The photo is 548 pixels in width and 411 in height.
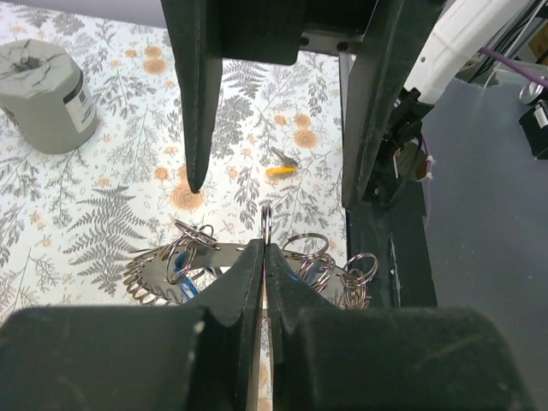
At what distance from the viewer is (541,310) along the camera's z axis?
1.554 feet

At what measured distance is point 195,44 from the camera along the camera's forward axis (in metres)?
0.116

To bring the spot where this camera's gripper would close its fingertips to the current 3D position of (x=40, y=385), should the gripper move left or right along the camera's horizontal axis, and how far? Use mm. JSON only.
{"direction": "left", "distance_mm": 19}

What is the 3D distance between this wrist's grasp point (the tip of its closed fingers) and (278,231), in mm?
330

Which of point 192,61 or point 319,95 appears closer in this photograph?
point 192,61

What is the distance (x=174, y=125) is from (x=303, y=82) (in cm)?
25.9

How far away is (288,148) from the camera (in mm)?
554

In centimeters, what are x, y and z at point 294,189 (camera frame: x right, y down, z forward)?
(4.2, -2.9, 51.6)

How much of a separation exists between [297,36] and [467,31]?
32.0cm

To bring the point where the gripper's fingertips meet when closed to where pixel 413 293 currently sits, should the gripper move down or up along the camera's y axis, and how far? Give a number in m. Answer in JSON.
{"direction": "down", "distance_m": 0.099}

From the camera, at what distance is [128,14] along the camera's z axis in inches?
26.27

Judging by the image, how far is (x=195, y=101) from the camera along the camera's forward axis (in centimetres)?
12.3

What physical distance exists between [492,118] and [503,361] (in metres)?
0.781

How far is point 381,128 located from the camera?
126 millimetres

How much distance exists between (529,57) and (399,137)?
2.294 meters

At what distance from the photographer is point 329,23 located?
0.530 ft

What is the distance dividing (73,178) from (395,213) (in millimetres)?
480

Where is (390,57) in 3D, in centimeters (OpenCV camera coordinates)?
(4.3, -5.3, 11.6)

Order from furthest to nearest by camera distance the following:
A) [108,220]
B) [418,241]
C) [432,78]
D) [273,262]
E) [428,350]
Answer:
1. [418,241]
2. [108,220]
3. [432,78]
4. [273,262]
5. [428,350]

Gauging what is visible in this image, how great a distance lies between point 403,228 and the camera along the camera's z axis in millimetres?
508

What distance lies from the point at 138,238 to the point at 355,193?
0.376m

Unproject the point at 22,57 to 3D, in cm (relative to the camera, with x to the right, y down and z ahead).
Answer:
(-31.3, -19.3, 42.5)

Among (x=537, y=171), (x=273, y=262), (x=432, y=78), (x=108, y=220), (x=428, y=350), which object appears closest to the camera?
(x=428, y=350)

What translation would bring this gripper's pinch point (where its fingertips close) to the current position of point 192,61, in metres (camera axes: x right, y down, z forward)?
(-0.025, -0.070, -0.032)

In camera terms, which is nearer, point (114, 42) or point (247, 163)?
point (247, 163)

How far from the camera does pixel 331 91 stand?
0.634m

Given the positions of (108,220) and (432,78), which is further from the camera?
(108,220)
